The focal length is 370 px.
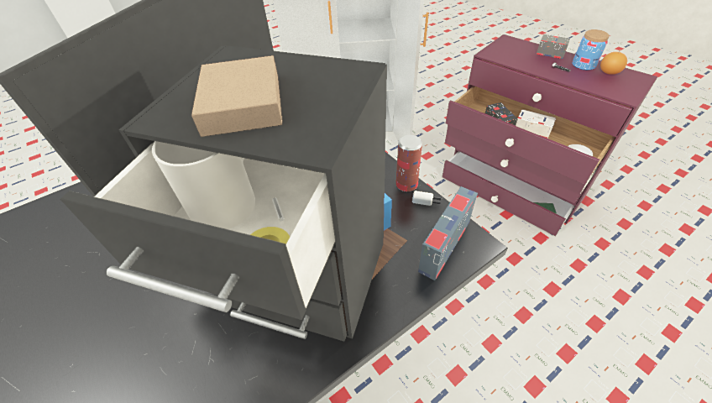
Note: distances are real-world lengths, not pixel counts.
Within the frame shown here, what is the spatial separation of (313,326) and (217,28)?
56.8 cm

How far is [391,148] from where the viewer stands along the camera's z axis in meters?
1.971

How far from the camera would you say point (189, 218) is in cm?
48.6

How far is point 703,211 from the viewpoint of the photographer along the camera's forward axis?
158.9 cm

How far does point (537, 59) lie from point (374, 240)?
3.745ft

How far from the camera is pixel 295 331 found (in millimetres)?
579

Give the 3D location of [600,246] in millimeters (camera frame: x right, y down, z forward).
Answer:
(996, 183, 1492)

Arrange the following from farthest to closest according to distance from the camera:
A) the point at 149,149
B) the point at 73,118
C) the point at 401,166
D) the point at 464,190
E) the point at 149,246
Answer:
the point at 401,166 → the point at 464,190 → the point at 73,118 → the point at 149,149 → the point at 149,246

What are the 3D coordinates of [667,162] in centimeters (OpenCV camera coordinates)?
(153.7, -19.2, 180.7)

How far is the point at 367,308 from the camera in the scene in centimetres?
68.1

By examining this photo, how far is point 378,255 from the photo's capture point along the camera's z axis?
74.2 cm

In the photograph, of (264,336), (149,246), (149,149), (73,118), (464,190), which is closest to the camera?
(149,246)

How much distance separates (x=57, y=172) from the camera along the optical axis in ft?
6.402

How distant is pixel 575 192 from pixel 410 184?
80.2 centimetres

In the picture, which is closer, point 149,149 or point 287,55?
point 149,149

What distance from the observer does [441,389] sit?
115.6 cm

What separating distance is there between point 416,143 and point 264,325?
0.470 meters

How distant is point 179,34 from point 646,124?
92.98 inches

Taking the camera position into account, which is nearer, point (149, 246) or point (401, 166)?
point (149, 246)

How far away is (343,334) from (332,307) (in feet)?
0.308

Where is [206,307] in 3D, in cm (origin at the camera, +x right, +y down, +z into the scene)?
(-28.5, 20.2, 69.6)

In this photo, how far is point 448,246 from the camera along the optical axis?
0.690 metres
